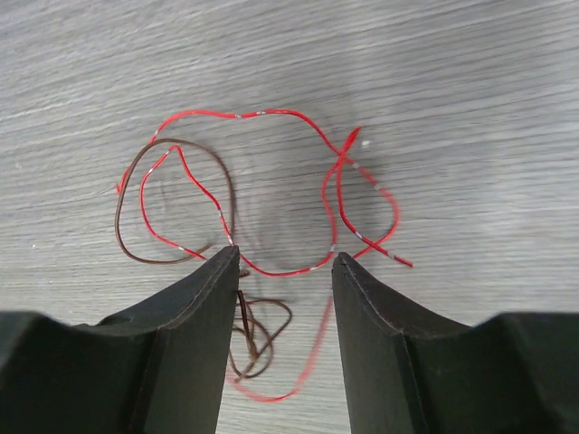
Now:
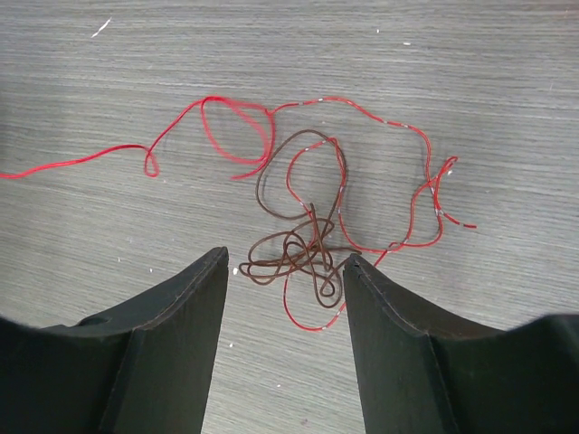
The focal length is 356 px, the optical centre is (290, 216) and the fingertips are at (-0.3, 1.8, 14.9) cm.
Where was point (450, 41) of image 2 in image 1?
out of view
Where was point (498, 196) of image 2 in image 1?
[445, 159]
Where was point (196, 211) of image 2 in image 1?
[81, 272]
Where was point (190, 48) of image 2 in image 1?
out of view
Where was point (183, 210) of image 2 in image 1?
[67, 275]
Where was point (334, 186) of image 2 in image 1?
[223, 203]
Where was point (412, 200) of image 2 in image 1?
[326, 195]
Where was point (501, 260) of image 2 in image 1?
[471, 248]
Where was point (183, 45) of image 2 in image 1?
out of view
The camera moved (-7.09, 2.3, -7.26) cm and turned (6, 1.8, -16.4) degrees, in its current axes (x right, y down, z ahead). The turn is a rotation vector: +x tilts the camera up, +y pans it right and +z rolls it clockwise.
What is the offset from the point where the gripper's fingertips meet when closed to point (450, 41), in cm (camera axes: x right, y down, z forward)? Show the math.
In image 1: out of view, so can't triangulate
Depth by eye ≈ 22.7 cm
Right of the camera ≈ 10.3 cm
Down from the camera ≈ -11.4 cm
Offset = (right, down, depth) − fingertips = (10.3, -11.4, 22.7) − (-0.3, 1.8, 14.9) = (10.6, -13.2, 7.8) cm
Would the fingertips close on that exact spot? no
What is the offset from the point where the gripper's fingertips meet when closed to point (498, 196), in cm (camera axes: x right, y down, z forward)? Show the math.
In image 1: (445, 159)
Lens distortion: small
With the camera's turn undone = (445, 159) rotated by (-6, -1.8, 16.4) degrees = (436, 240)
Disparity in x = 436 − 498 = -62 px
Pixels from centre = 436 − 290 = 146 px
Depth = (focal length × move right − pixels from centre × move ahead) ÷ disparity = (356 × (-7.09) − 146 × (-7.26)) ÷ (-62) = (-2524.04 − (-1059.96)) ÷ (-62) = -1464.08 ÷ (-62) = 23.6 cm
Right of the camera ≈ 14.0 cm
Down from the camera ≈ -1.3 cm
Offset = (right, down, depth) − fingertips = (14.0, -1.3, 23.6) − (-0.3, 1.8, 14.9) = (14.3, -3.1, 8.7) cm
Would the fingertips close on that exact spot? no
